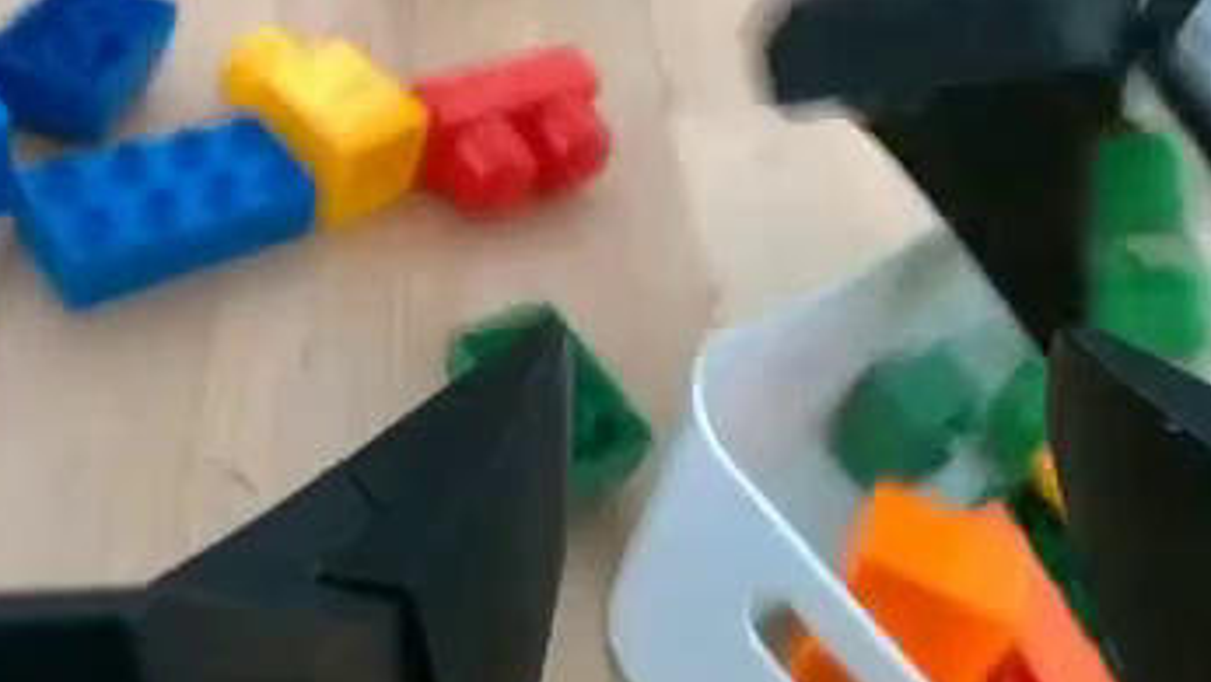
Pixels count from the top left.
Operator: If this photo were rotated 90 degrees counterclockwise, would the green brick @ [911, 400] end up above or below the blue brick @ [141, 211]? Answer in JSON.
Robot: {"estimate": "above"}
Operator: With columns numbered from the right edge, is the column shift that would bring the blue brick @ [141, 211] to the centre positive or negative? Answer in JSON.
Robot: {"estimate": "negative"}
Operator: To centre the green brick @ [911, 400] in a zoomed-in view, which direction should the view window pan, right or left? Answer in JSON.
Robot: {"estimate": "right"}
